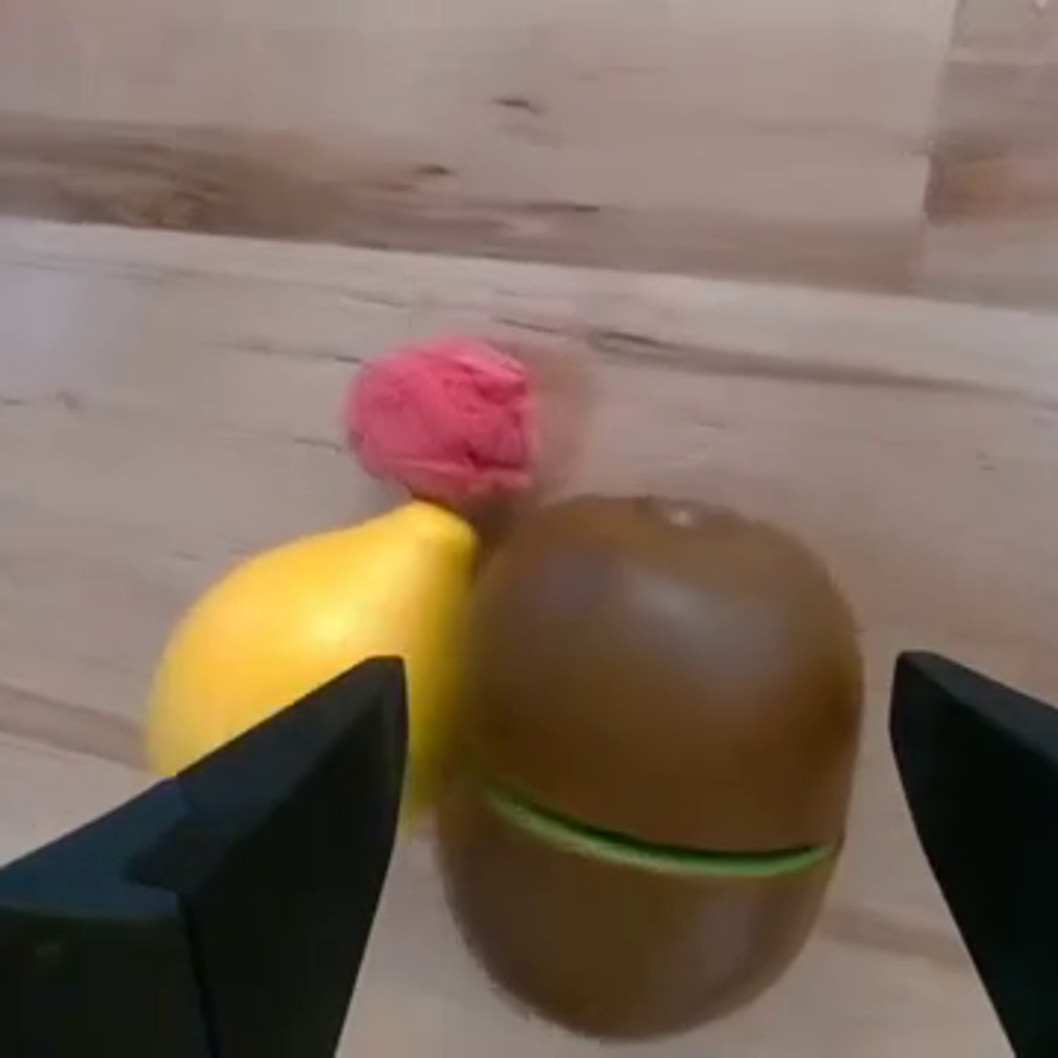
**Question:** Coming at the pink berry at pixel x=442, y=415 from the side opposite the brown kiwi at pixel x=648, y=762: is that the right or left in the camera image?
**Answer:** Left.

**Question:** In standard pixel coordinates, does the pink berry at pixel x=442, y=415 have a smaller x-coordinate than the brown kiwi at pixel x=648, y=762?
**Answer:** Yes.

